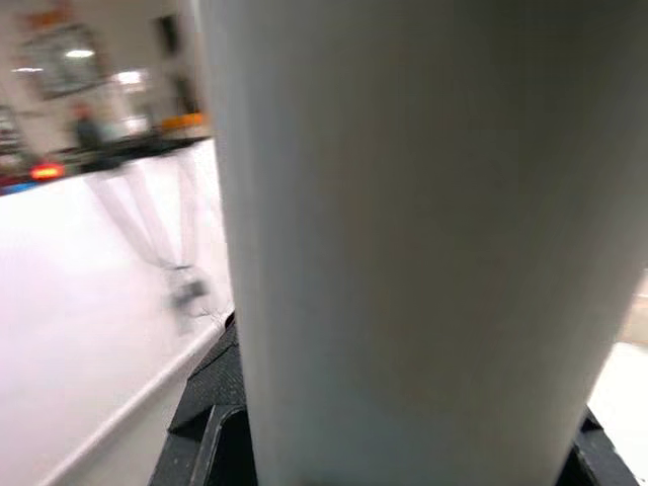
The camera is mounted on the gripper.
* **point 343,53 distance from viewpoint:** 3.6 centimetres.
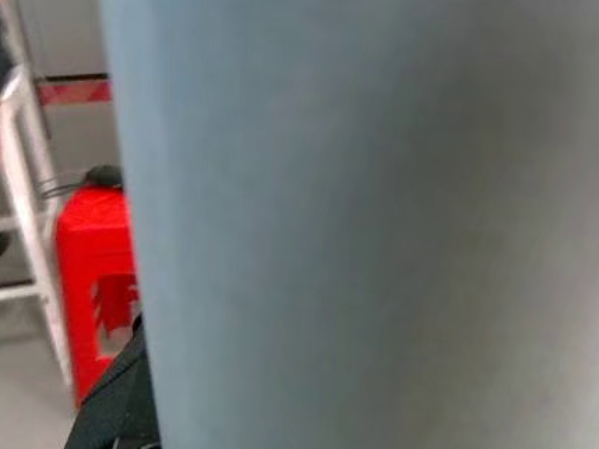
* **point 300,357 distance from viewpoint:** 4.9 centimetres.
